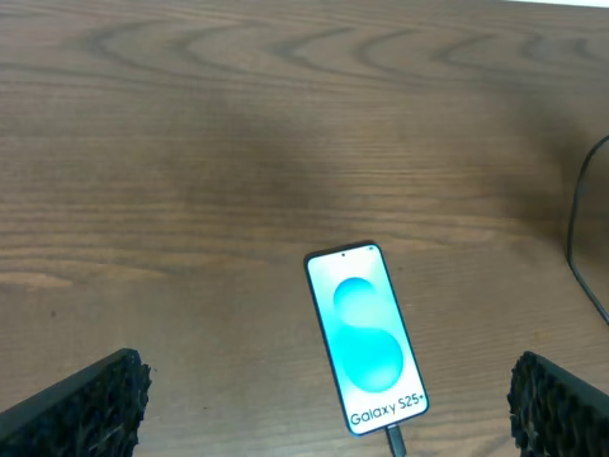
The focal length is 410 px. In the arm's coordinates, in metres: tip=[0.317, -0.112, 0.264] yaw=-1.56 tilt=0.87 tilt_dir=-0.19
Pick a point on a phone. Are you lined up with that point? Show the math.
Phone: at (376, 372)
Going straight down, the gripper lands at: (256, 390)
Gap right in the picture ≈ 0.102 m
Gap up in the picture ≈ 0.016 m
Picture right, in the arm's axes = (cos(yaw), sin(yaw)) = (cos(-1.56), sin(-1.56)) = (0.011, -1.000)
Picture up, in the arm's axes = (-sin(yaw), cos(yaw)) = (1.000, 0.011)
Move = gap right × picture right + gap up × picture up = 0.102 × (0.011, -1.000) + 0.016 × (1.000, 0.011) = (0.017, -0.102) m
New position = tip + move = (0.317, -0.112) + (0.017, -0.102) = (0.334, -0.214) m
Length of the move = √(0.017² + (-0.102)²) = 0.103 m
Lined up (within 0.02 m)? 0.103 ≥ 0.02, so no
